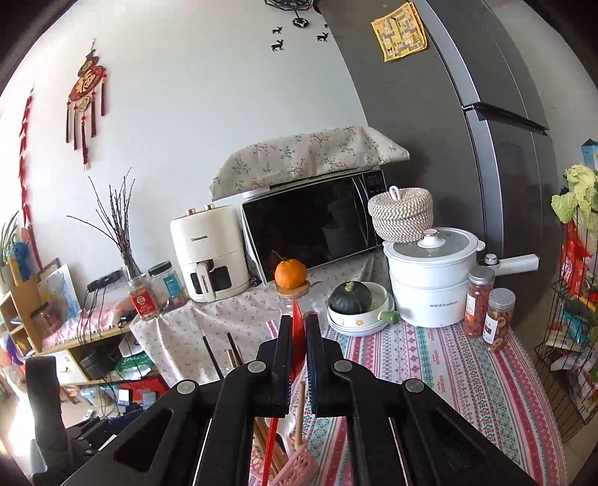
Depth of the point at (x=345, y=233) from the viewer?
Roughly 27.5 inches from the viewpoint.
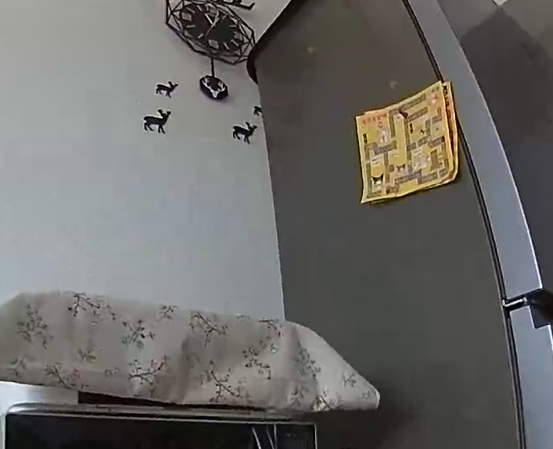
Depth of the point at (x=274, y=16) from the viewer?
Roughly 67.2 inches from the viewpoint.
